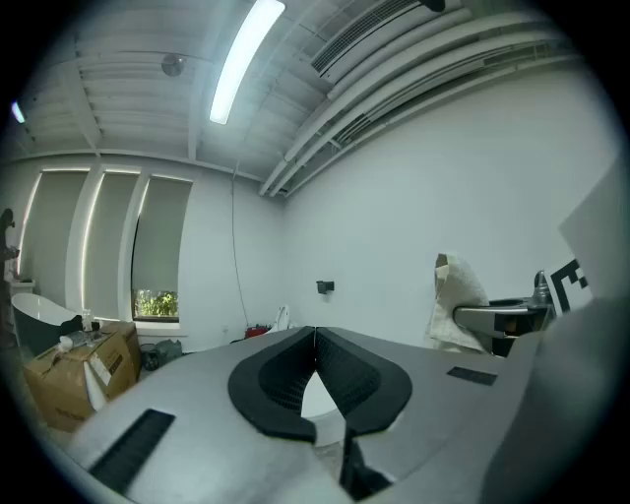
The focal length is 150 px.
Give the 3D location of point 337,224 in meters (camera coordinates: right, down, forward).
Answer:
(0.249, -0.290, 1.610)

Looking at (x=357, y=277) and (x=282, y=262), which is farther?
(x=282, y=262)

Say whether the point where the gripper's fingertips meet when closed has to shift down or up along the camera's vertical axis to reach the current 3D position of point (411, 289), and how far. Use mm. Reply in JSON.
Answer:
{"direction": "down", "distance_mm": 234}

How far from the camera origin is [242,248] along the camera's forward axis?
7.056 ft

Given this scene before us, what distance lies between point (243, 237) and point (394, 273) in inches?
82.34

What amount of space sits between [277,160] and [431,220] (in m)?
2.254

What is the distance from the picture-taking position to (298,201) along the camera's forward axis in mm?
2295

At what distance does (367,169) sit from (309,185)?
38.90 inches

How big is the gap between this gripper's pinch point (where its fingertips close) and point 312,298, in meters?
1.798

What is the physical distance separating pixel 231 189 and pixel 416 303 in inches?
109.77

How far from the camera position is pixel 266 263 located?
7.687 feet

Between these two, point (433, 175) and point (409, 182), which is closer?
point (433, 175)

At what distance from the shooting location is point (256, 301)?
215.9 cm

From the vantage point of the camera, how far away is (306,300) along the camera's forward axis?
1.912 meters

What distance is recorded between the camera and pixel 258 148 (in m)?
1.815

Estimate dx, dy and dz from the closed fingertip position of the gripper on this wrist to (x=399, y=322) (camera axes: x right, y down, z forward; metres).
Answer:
(0.650, 0.503, 0.887)

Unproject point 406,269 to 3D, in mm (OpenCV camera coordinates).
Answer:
(691, 138, 1013)

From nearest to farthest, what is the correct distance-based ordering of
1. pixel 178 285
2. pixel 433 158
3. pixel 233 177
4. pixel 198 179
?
1. pixel 433 158
2. pixel 178 285
3. pixel 198 179
4. pixel 233 177

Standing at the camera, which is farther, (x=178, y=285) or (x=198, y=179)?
(x=198, y=179)

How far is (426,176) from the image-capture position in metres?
0.906

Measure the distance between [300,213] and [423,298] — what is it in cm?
188.7

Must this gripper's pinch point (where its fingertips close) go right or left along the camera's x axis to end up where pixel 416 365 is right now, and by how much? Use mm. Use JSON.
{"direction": "right", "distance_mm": 43}

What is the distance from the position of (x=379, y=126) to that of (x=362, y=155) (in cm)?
34.6

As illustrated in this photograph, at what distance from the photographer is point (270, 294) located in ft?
7.556

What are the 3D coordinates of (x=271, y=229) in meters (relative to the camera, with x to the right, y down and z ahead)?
(-0.747, -0.366, 2.477)

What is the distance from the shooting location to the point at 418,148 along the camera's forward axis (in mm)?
935

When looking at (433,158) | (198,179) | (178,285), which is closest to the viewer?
(433,158)
